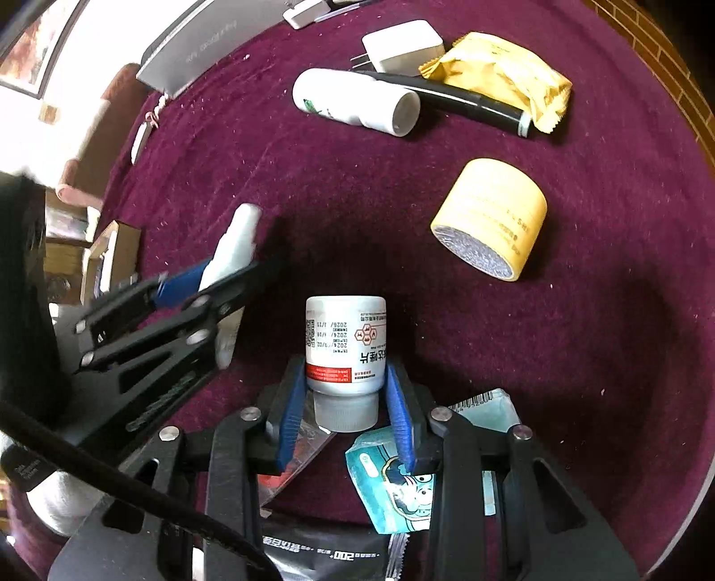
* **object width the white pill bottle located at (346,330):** 3cm
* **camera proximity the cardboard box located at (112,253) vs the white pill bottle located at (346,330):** the white pill bottle
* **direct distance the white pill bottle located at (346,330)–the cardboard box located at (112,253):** 33cm
